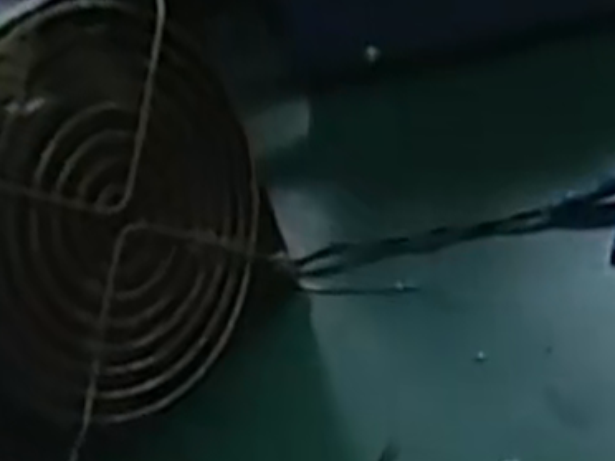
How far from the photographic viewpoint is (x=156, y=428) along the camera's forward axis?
0.37 metres

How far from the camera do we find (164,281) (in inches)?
14.78

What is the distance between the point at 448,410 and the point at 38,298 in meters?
0.11

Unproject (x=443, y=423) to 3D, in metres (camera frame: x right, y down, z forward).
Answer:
(0.037, 0.053, 0.336)

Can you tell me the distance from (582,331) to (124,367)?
13.1 cm

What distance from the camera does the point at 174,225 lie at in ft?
1.24

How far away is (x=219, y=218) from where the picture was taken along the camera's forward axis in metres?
0.39

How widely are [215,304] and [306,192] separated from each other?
0.10 metres

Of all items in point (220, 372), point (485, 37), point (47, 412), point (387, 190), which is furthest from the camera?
point (485, 37)

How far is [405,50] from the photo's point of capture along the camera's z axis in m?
0.55

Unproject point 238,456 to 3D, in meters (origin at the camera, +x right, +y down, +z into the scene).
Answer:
(-0.019, 0.063, 0.354)

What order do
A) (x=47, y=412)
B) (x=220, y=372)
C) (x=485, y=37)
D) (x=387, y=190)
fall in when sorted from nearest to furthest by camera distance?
(x=47, y=412) < (x=220, y=372) < (x=387, y=190) < (x=485, y=37)

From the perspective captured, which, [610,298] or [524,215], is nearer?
[610,298]

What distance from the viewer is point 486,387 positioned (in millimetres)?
348

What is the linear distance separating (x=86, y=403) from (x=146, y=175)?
0.216ft

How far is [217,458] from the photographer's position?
1.170 feet

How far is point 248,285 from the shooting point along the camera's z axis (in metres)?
0.41

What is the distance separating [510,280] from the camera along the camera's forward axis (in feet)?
1.28

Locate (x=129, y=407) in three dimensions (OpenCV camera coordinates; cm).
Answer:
(-4.9, 5.1, 36.8)

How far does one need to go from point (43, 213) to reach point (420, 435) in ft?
0.37

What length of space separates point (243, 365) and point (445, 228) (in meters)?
0.09

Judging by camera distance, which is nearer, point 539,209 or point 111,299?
point 111,299

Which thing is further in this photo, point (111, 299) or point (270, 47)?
point (270, 47)
